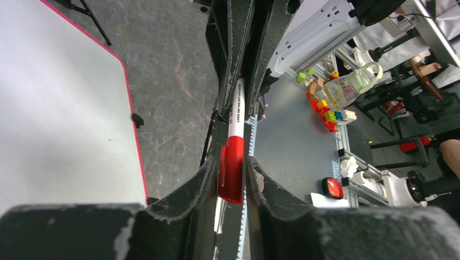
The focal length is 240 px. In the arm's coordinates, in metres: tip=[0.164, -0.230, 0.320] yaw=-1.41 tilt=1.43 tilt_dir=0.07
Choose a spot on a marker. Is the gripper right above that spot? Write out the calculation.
Marker: at (232, 156)
Where the gripper would land: (230, 160)
Error right in the picture ≈ -0.002 m
Error up in the picture ≈ 0.000 m
Picture right, in the arm's axes = (cos(yaw), sin(yaw)) = (cos(-1.41), sin(-1.41)) = (0.160, -0.987)
Picture up, in the arm's axes = (-sin(yaw), cos(yaw)) = (0.987, 0.160)
Move = error right · picture right + error up · picture up = -0.002 · (0.160, -0.987) + 0.000 · (0.987, 0.160) = (0.000, 0.002) m
New position = tip + move = (0.164, -0.230) + (0.000, 0.002) = (0.164, -0.228) m
Length of the move = √(0.000² + 0.002²) = 0.002 m
Lined up (within 0.02 m)? 0.002 < 0.02, so yes
